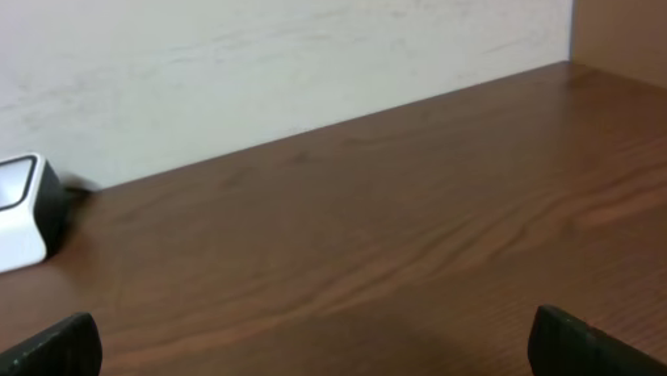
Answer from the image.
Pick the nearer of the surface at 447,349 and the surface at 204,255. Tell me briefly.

The surface at 447,349.

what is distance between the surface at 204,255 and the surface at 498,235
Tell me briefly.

About 26.4 centimeters.

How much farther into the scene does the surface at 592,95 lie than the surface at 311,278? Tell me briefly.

Approximately 20.0 centimeters.

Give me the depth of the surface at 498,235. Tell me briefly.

35.8 centimeters.

